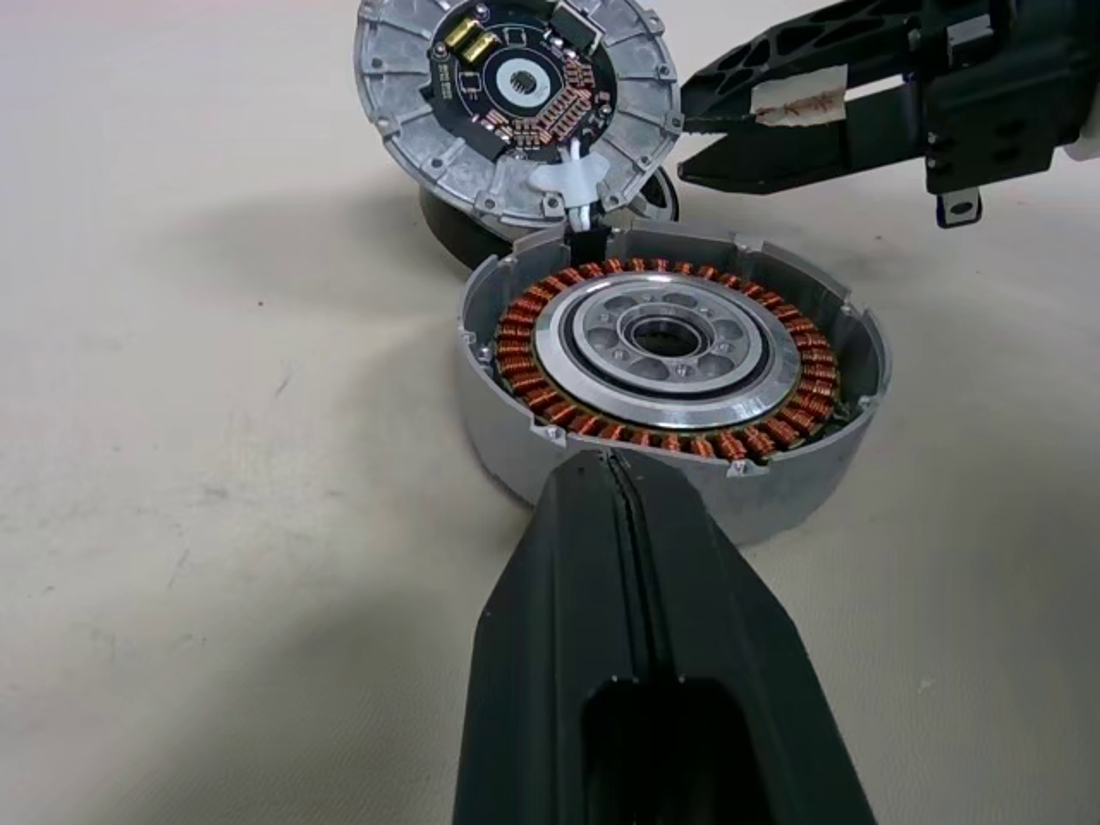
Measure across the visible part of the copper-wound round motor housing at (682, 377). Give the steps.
Real span ≈ 8.6 cm
Edges: (460, 334), (873, 415)
Span in the image = √((873 - 460)² + (415 - 334)²) = 421 px
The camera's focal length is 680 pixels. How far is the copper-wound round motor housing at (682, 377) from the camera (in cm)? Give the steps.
Distance from the camera = focal length · real span / span in the image = 680 · 8.6 / 421 = 13.9 cm
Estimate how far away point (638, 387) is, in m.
0.142
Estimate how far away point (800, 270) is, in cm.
16.3
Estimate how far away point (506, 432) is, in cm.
13.8
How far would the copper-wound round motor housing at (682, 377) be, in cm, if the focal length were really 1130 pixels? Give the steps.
Distance from the camera = focal length · real span / span in the image = 1130 · 8.6 / 421 = 23.1 cm
